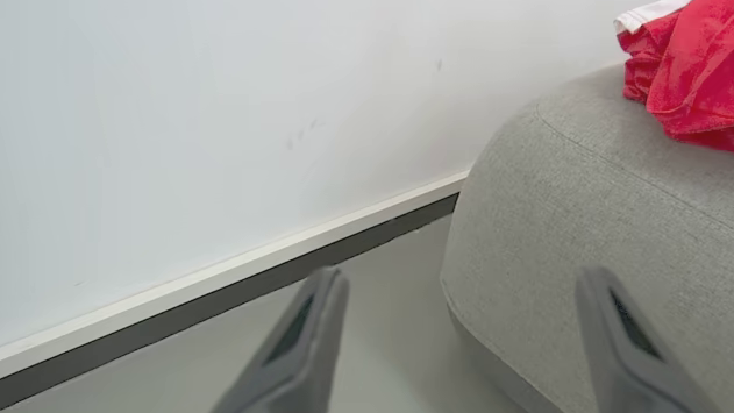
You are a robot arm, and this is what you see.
Prompt: depth of the white wall at <51, 29>
Reply in plain English.
Response: Its depth is about 43.5 centimetres.

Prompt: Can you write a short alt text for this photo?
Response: A gripper's two grey fingers reach toward a grey upholstered seat with red fabric on top.

Prompt: Estimate depth: the spot at <410, 59>. Reply in plain English.
Response: The camera is 67.2 centimetres from the spot at <410, 59>.

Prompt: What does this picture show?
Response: It shows a rounded grey fabric seat beside a white wall, with a crumpled red and white cloth on it and two gripper fingers in the foreground.

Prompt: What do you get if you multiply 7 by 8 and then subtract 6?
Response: You get 50, because 7 times 8 is 56 and 56 minus 6 is 50.

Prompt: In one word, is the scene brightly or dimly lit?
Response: Brightly

